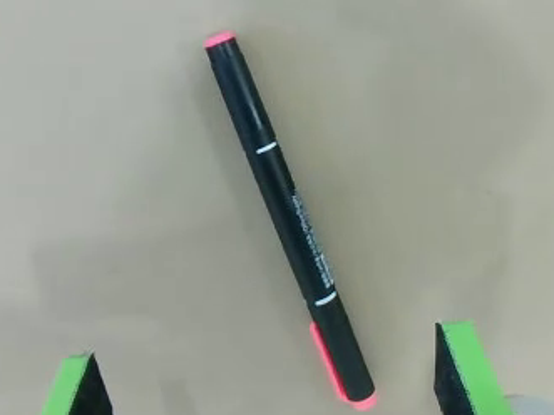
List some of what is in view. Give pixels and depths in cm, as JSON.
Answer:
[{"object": "black pen", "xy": [290, 216], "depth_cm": 17.9}]

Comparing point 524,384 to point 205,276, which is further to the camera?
point 524,384

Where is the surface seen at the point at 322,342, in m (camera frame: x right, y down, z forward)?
(0.015, 0.045, 0.199)

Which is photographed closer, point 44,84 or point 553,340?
point 44,84

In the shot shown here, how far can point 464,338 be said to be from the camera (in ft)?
0.423

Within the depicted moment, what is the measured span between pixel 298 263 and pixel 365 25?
0.074 m

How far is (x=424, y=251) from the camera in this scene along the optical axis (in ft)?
0.639

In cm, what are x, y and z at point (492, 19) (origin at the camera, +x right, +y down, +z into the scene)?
(6.5, -5.6, 16.9)

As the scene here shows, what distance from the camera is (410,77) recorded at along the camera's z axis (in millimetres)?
175

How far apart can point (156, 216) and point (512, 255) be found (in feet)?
0.390

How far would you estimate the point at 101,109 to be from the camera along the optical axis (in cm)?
17.6

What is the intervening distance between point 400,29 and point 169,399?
14.9 centimetres

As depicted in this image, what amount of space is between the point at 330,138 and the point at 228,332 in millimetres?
74

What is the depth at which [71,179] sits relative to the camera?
0.602 ft

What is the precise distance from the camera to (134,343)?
0.670 ft

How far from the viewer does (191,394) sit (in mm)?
212

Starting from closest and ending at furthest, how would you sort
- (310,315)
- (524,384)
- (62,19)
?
(62,19)
(310,315)
(524,384)

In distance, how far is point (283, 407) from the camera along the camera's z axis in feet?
0.705
